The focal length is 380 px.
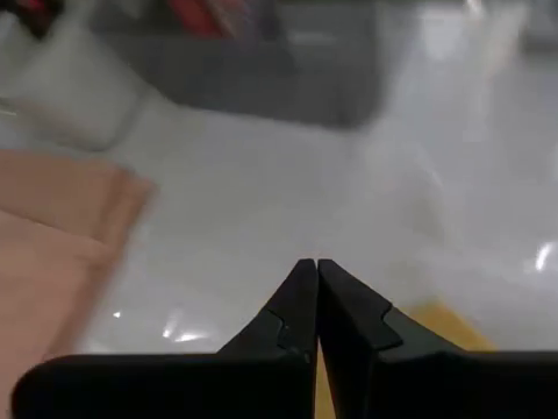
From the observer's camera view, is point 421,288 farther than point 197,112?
No

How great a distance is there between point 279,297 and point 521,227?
0.537 ft

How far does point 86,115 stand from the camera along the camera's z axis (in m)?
0.280

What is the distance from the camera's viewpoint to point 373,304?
0.247 ft

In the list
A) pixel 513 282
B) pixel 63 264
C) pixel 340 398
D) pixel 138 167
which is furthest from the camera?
pixel 138 167

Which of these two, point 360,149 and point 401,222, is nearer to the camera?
point 401,222

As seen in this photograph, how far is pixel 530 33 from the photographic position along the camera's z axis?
0.206m

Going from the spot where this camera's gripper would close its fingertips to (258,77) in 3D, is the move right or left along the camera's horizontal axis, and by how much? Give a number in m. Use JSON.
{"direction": "left", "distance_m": 0.024}

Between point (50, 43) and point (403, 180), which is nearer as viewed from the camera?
point (403, 180)

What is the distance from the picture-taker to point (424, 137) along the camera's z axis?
22.4cm

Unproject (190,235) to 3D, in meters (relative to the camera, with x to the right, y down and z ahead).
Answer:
(-0.059, 0.017, 0.252)

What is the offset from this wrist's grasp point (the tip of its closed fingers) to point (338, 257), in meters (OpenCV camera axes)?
(0.022, 0.008, 0.104)

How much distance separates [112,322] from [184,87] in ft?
0.550

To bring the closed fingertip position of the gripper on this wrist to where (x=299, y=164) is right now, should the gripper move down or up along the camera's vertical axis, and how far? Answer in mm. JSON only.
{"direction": "up", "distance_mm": 48}

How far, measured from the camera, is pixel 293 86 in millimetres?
216

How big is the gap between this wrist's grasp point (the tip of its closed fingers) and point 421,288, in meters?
0.105

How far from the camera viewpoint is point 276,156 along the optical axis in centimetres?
25.5

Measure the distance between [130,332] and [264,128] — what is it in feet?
0.529

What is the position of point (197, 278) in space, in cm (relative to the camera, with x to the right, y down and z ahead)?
(-5.1, 4.4, 23.8)

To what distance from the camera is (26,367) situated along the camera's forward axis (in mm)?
239

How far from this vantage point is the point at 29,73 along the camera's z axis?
23.8 cm

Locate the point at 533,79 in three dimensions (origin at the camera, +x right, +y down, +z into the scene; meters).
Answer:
(0.148, -0.076, 0.215)

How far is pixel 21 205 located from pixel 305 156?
23.1 centimetres

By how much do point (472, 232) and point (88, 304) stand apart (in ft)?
0.790

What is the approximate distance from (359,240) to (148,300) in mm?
139

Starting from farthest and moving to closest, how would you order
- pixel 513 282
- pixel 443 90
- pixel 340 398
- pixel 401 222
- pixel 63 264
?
1. pixel 63 264
2. pixel 443 90
3. pixel 401 222
4. pixel 513 282
5. pixel 340 398

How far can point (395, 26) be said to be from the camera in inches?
10.39
